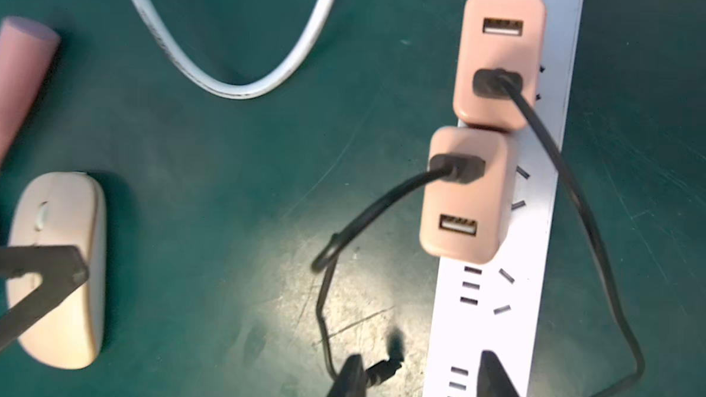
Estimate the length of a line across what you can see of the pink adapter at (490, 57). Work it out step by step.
True size ≈ 2.6 cm
Endpoints: (459, 54), (540, 64)
Apparent size = √((540 - 459)² + (64 - 54)²) = 82 px
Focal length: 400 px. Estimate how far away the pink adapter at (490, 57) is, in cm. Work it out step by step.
Distance = focal length · true size / apparent size = 400 · 2.6 / 82 = 12.7 cm
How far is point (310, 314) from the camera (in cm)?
21.8
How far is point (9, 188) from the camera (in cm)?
26.3
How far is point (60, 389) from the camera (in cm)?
25.5
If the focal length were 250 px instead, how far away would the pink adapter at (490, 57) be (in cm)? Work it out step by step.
Distance = focal length · true size / apparent size = 250 · 2.6 / 82 = 7.9 cm
